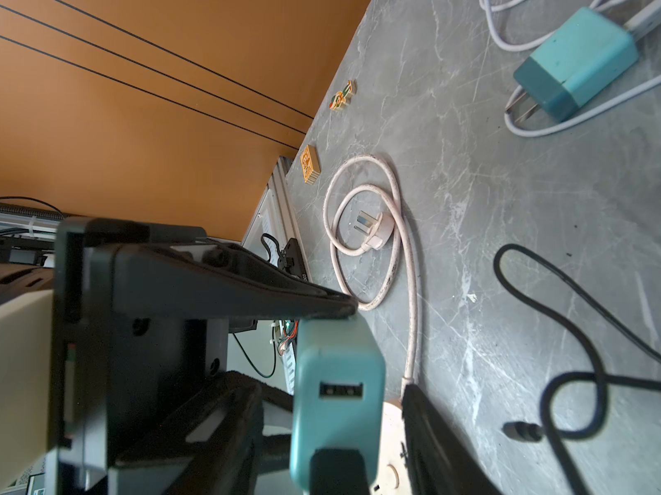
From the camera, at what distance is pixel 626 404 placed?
0.145 metres

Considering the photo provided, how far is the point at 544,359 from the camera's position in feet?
0.574

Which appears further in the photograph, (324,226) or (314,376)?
(324,226)

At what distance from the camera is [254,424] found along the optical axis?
8.9 centimetres

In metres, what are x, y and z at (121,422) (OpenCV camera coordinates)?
(-0.071, 0.055, 0.096)

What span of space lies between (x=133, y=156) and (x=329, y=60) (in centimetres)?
40.7

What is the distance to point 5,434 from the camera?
8.1 centimetres

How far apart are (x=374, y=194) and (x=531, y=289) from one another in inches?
7.34

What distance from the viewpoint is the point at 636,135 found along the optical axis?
15.2cm

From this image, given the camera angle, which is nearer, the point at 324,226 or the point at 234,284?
the point at 234,284

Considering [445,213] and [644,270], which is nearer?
[644,270]

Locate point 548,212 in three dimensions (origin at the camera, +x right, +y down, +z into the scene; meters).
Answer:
(0.144, -0.022, 0.182)

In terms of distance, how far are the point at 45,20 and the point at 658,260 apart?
0.672 metres

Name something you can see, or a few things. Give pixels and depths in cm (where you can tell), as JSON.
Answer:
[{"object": "black cable", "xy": [567, 320]}, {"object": "teal plug", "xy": [338, 386], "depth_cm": 7.9}]

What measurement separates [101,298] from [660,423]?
0.246 meters

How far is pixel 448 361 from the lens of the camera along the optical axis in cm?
22.7

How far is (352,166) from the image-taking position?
37.7 centimetres

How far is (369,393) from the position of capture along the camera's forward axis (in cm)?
7.9
